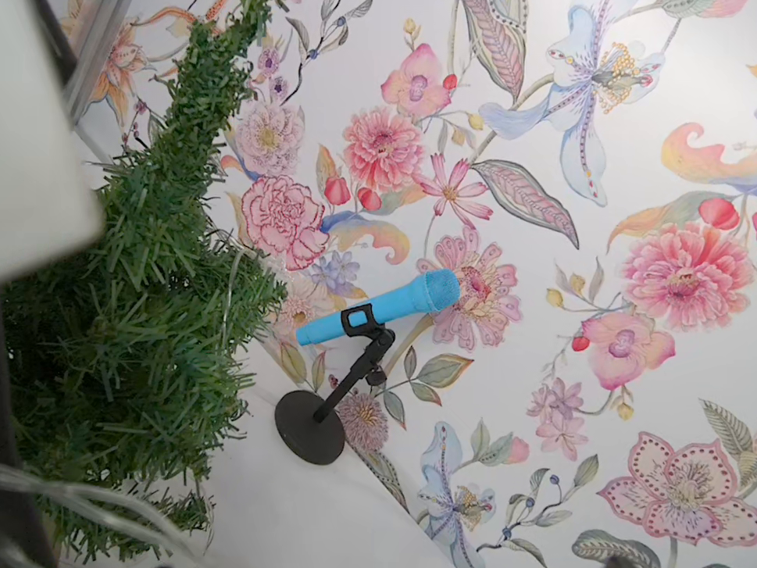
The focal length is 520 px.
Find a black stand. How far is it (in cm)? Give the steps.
Location: (313, 434)
Edges: (292, 452), (381, 324)
Size in pixels = √((381 - 292)² + (452 - 324)²) = 156 px
True size ≈ 20.2 cm
Distance from the camera = focal length · true size / size in pixels = 520 · 20.2 / 156 = 67.3 cm
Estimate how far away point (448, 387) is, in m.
0.74
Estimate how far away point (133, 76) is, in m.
0.88
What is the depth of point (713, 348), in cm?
60.4
